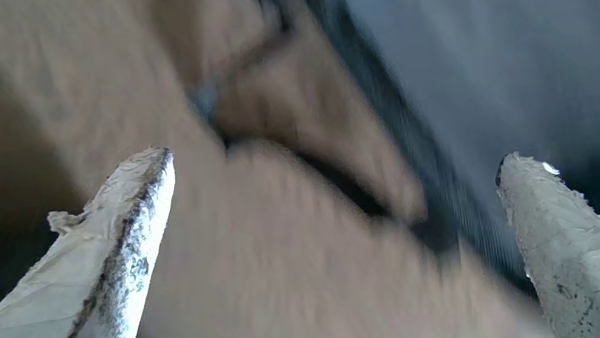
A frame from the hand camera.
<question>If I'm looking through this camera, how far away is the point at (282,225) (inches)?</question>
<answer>It's about 15.0 in away.</answer>
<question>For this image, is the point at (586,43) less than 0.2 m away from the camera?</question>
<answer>No</answer>
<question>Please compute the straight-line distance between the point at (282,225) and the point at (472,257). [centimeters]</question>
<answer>About 15.9 cm, straight-line.</answer>
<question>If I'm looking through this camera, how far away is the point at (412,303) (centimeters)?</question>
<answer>About 36.0 cm.</answer>
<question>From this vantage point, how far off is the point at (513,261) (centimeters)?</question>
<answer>32.2 cm.</answer>
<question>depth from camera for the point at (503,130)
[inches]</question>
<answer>Somewhere near 11.7 in.</answer>
